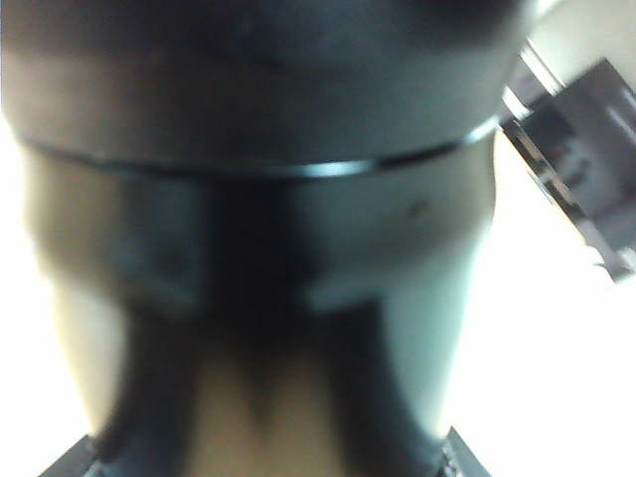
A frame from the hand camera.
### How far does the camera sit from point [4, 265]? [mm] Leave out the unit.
294

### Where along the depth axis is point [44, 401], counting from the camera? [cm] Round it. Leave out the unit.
27

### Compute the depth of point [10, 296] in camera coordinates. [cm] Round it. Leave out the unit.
29

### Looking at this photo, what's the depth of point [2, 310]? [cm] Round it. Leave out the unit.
28

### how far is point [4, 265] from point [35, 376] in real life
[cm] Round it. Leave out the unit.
8

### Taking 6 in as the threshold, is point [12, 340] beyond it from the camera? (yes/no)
yes

